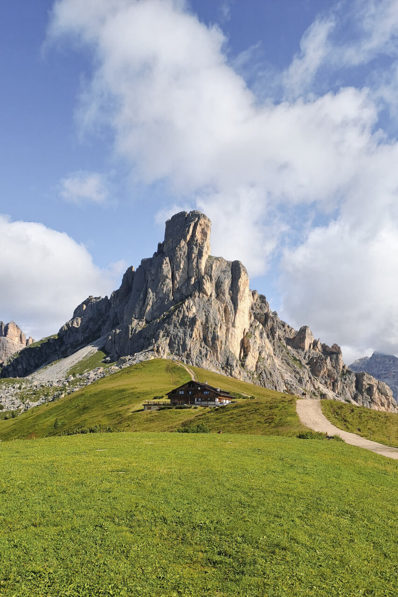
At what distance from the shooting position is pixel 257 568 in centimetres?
1073

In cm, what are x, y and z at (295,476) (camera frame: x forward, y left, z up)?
(2048, -603, -1111)

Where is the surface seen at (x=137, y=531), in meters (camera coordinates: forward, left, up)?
(12.24, 2.30, -8.68)

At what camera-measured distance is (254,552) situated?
11594 mm

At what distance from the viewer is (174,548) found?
11.4 m

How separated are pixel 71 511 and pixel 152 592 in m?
5.76

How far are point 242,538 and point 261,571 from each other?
184 centimetres

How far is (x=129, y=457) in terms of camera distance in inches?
903

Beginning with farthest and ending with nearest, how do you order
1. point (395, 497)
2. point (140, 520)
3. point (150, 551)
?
1. point (395, 497)
2. point (140, 520)
3. point (150, 551)

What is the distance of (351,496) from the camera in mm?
17875

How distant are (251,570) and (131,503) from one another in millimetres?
6166

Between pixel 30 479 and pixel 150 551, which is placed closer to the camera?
pixel 150 551

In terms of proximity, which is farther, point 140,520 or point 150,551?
point 140,520

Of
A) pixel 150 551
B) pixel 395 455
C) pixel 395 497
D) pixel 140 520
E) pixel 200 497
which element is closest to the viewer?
pixel 150 551

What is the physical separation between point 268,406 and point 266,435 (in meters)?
22.9

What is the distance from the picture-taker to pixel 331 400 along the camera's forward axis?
74125 mm

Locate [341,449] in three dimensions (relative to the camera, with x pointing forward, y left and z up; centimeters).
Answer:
(3123, -1359, -1442)

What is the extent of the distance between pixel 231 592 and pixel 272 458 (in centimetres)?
1659

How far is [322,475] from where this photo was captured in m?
21.5

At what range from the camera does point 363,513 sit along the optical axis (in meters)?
15.8

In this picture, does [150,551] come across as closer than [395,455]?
Yes

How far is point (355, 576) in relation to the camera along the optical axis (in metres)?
10.9

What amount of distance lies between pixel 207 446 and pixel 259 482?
11236 millimetres
